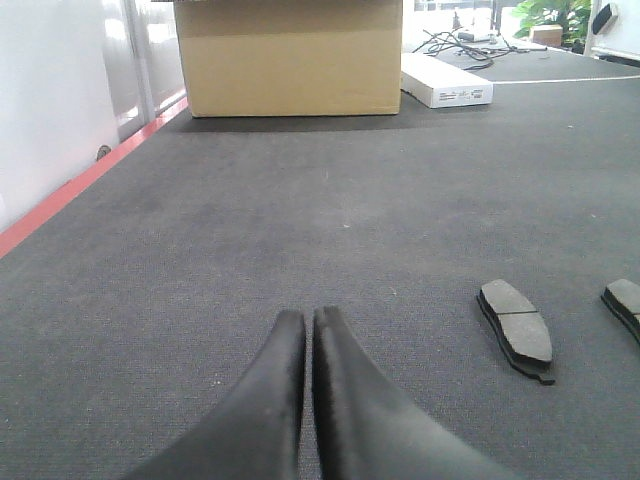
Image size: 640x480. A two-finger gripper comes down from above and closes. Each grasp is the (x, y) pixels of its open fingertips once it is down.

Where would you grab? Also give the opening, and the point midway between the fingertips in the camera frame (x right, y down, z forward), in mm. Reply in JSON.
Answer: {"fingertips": [[478, 326], [552, 324]], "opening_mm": 56, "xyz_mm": [159, 82, 384]}

